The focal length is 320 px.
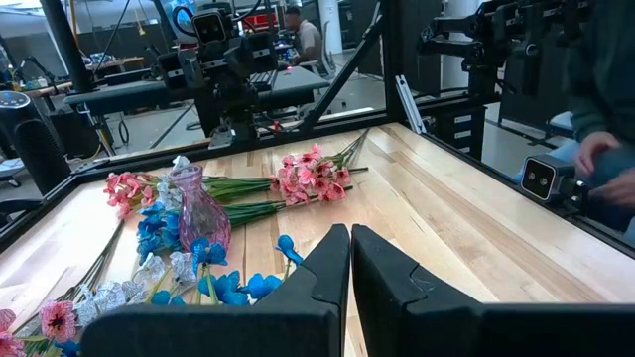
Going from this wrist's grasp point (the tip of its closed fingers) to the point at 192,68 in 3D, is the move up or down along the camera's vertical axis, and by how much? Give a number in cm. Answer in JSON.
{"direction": "up", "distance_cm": 19.4}

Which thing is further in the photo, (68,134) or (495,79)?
(68,134)

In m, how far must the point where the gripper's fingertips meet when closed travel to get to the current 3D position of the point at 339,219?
0.32

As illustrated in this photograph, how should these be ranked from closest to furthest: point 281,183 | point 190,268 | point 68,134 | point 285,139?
1. point 190,268
2. point 281,183
3. point 285,139
4. point 68,134

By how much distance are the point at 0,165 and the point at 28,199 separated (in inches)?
153.47

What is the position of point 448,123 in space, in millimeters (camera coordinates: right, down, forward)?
(321, -145, 800)

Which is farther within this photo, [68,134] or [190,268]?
[68,134]

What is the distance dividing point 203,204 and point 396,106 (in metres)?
0.54

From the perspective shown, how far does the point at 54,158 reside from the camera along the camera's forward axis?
1.32 m

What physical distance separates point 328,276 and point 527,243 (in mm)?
343

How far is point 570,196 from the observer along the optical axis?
1.199 ft

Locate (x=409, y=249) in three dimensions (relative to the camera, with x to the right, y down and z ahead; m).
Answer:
(0.097, 0.074, 0.351)

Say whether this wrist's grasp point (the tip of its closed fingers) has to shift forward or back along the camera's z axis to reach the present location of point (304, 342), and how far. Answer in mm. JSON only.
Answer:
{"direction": "back", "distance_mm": 74}

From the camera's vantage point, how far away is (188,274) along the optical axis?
337mm

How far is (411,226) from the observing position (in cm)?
38.8

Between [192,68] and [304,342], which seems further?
[192,68]

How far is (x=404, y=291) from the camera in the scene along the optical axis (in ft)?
0.21

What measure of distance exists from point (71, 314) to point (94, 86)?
3.259 feet

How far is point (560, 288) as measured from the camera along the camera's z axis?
0.911ft

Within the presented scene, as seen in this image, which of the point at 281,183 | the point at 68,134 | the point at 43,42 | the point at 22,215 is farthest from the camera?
the point at 43,42

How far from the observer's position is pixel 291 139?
743 mm

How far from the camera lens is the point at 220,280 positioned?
258 mm

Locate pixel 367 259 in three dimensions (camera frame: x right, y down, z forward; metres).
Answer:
(0.012, 0.019, 0.080)

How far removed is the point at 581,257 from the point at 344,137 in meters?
0.49

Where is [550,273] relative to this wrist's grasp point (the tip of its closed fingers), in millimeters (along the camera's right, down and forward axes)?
(202, 66, 184)

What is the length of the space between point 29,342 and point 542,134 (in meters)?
3.46

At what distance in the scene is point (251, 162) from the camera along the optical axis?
2.169ft
